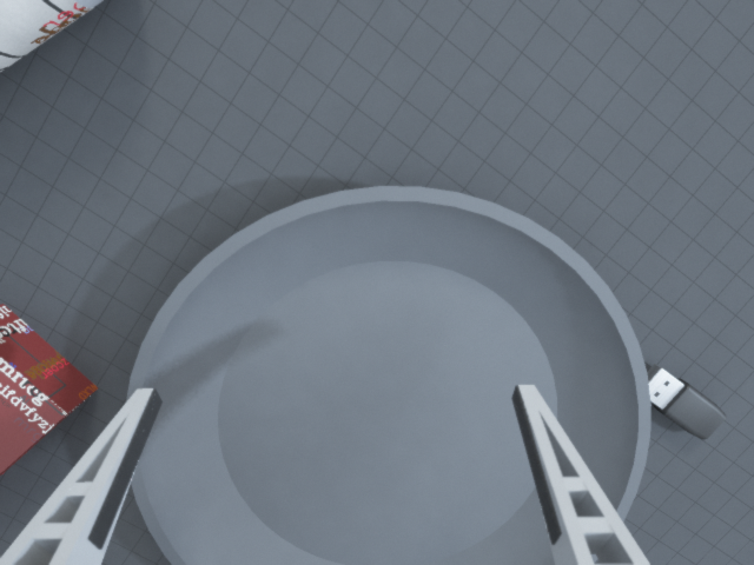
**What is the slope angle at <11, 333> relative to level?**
90°

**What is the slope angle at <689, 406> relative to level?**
0°

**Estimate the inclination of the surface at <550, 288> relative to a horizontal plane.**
36°

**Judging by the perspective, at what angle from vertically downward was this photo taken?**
13°

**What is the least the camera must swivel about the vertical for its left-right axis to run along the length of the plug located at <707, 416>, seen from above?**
36°

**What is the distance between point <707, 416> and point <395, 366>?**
117 mm

